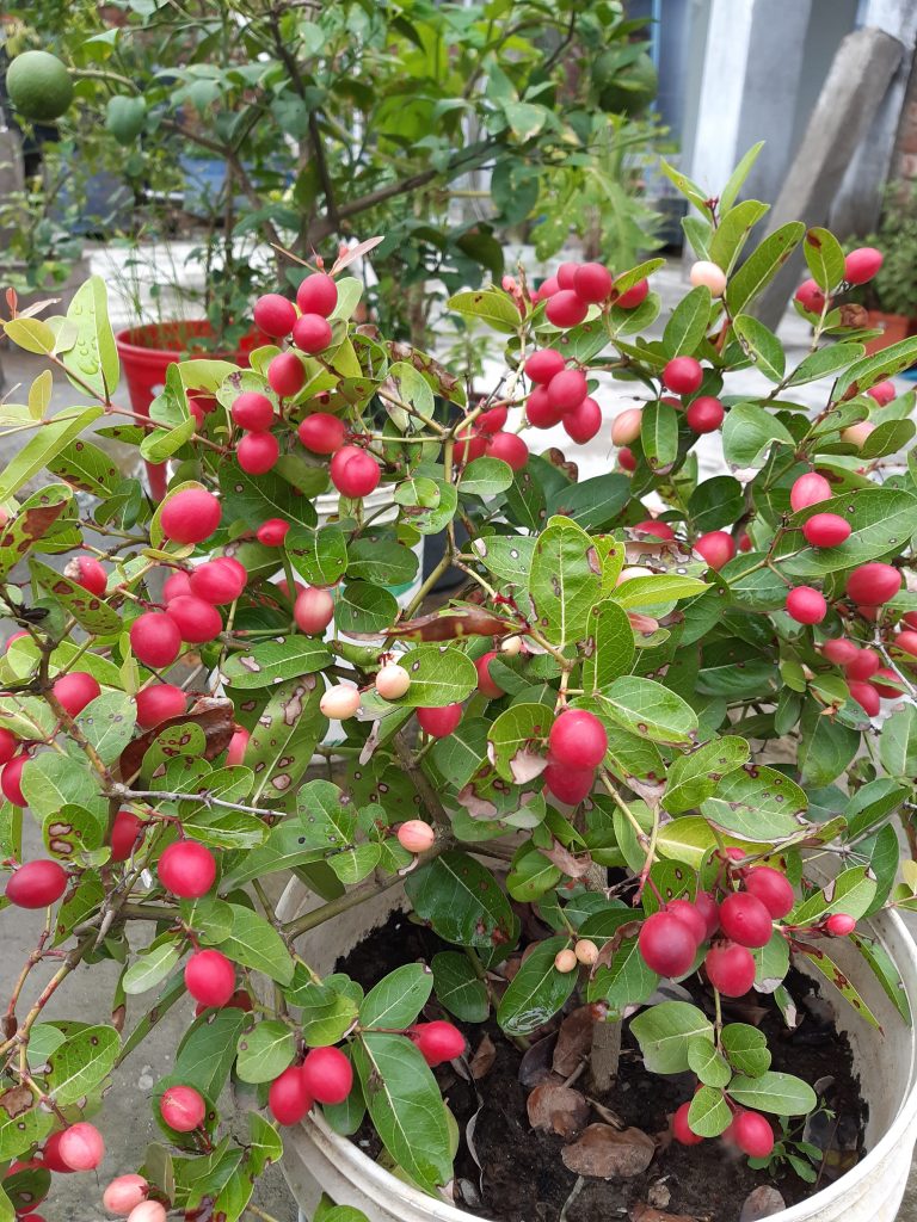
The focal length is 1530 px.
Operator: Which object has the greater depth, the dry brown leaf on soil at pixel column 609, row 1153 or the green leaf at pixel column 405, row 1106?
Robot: The dry brown leaf on soil
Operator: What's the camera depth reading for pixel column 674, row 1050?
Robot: About 63.6 cm
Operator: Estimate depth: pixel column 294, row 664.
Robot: About 63.4 cm
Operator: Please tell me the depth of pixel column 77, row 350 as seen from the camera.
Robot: About 64.8 cm
